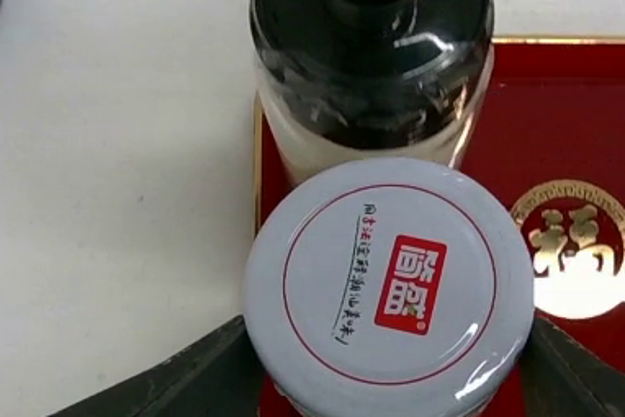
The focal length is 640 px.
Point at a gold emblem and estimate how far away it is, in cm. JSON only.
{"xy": [588, 264], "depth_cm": 25.1}
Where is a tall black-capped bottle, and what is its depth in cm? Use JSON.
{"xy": [373, 10], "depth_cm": 13.2}
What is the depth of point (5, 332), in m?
0.231
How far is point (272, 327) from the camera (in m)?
0.130
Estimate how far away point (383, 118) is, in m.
0.146
